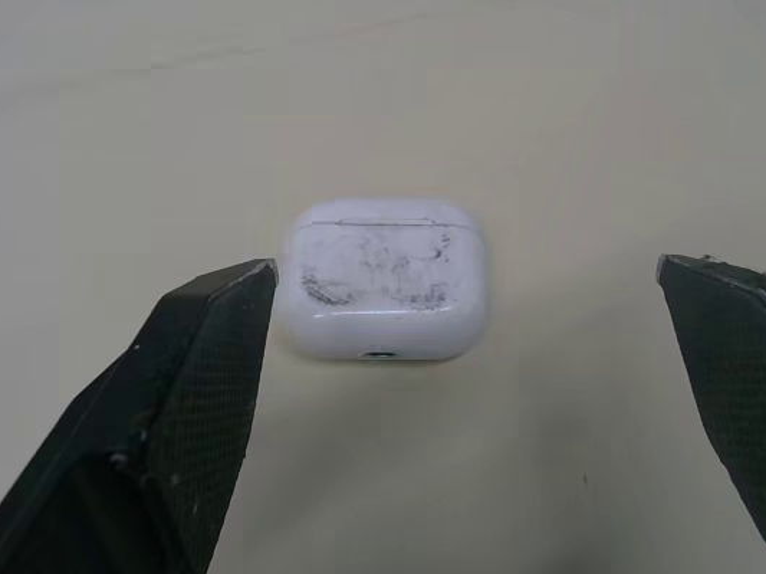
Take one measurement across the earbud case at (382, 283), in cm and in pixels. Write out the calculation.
Physical span: about 4.1 cm
Endpoints: (382, 199), (382, 360)
Apparent span = 360 - 199 = 161 px
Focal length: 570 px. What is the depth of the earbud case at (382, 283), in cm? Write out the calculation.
Distance = focal length * physical span / apparent span = 570 * 4.1 / 161 = 14.5 cm
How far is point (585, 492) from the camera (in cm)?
10.5
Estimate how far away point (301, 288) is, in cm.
13.3
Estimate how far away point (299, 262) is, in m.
0.137
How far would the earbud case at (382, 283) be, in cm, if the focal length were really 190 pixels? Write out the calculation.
Distance = focal length * physical span / apparent span = 190 * 4.1 / 161 = 4.8 cm
